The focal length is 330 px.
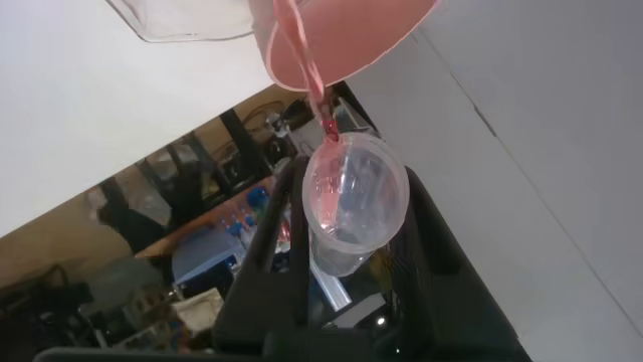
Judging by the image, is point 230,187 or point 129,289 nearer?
point 230,187

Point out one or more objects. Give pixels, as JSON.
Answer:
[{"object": "tube", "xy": [360, 181]}]

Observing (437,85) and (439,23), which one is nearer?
(439,23)

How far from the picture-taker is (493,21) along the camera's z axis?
0.984ft

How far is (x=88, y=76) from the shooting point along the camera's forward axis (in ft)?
0.730

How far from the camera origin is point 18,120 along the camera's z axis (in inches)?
8.79

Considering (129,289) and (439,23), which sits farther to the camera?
(129,289)

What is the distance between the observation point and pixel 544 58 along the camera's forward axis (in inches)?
11.00

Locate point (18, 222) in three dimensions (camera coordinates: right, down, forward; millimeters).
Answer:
(-317, 40, 340)

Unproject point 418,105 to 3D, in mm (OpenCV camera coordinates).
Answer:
(148, -119, 487)

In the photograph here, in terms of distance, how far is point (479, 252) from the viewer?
54.3 cm

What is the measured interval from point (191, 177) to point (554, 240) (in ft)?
2.805

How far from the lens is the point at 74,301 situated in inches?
69.61

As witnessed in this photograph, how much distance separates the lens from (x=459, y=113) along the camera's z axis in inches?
16.55

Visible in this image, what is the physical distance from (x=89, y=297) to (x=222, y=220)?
4.553 feet

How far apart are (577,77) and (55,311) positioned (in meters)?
2.292

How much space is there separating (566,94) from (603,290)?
242 mm

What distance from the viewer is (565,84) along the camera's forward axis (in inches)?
10.82
